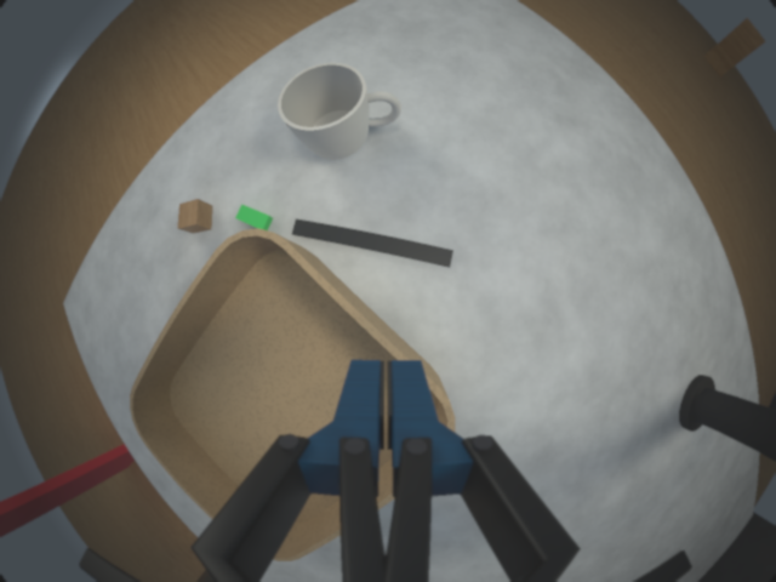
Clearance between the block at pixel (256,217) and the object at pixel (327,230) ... 29 millimeters
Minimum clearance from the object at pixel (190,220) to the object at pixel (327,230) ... 113 millimeters
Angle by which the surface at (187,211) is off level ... 0°
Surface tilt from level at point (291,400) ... 0°
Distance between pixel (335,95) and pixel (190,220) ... 217 millimeters
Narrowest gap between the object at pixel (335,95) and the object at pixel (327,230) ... 73 millimeters
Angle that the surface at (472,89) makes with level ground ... 0°
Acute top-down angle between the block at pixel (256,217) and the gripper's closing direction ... 24°
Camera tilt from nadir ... 4°
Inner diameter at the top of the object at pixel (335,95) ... 79 millimeters
